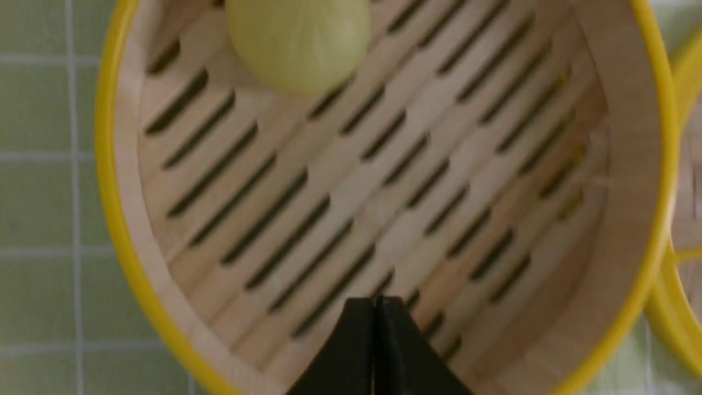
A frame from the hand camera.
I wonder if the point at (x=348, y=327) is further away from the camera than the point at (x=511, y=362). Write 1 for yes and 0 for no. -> 0
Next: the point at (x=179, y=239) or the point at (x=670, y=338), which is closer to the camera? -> the point at (x=179, y=239)
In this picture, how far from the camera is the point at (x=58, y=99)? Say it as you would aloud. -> two hundred twenty-three millimetres
